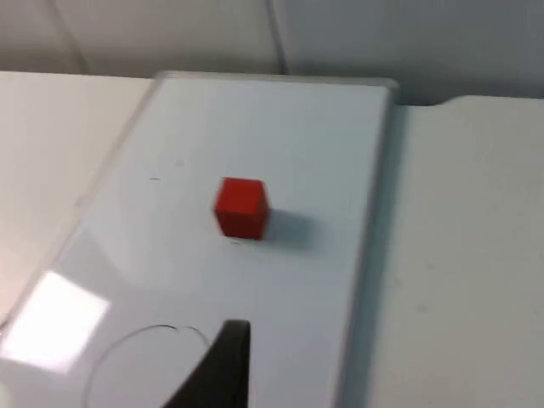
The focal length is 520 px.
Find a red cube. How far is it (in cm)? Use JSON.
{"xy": [240, 208], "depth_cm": 58.0}
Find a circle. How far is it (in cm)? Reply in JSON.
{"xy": [146, 365], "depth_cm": 53.8}
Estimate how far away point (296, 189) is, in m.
0.659
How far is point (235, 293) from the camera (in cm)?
57.4
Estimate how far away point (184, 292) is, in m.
0.587
